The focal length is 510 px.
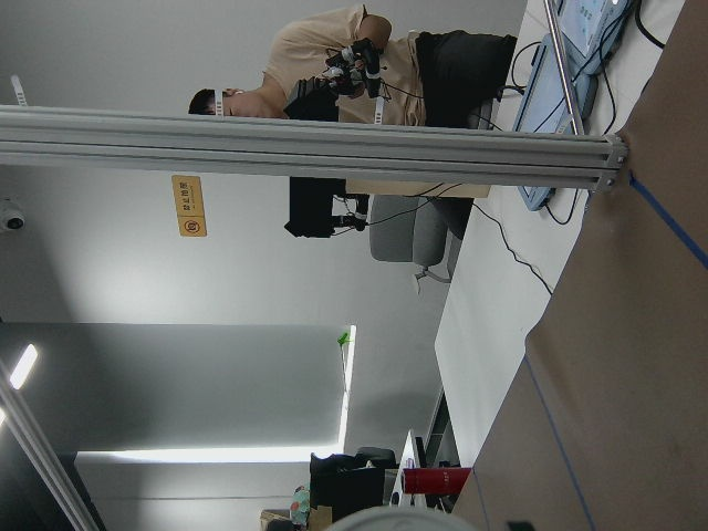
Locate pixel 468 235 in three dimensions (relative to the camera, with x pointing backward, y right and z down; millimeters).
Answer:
(-1549, 343, -87)

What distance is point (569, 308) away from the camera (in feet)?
2.51

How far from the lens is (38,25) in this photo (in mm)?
2261

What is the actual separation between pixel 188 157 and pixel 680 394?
59.7 cm

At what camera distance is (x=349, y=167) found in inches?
24.11

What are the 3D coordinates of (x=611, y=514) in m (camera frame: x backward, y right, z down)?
(-0.653, 0.328, 0.322)

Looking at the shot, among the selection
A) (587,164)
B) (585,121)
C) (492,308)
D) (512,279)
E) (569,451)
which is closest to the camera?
(587,164)

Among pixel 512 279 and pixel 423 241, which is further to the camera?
pixel 423 241

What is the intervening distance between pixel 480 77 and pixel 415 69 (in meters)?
0.31

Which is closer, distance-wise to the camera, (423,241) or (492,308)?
(492,308)

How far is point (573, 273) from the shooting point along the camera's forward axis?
757 mm

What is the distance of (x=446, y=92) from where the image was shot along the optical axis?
1.56 m

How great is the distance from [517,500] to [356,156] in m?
0.71

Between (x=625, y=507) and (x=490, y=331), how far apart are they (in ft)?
2.45

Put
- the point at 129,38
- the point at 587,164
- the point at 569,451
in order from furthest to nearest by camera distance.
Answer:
the point at 129,38 → the point at 569,451 → the point at 587,164

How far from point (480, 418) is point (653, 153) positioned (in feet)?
3.27

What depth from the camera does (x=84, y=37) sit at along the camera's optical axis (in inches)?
90.41

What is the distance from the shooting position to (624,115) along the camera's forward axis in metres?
0.81

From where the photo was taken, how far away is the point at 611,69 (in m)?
0.84

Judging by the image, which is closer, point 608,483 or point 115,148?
point 115,148

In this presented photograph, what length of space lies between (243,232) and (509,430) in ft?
7.52

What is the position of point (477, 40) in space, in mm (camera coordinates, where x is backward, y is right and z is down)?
(-1398, 334, -611)

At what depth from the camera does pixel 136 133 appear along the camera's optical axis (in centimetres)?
57.3
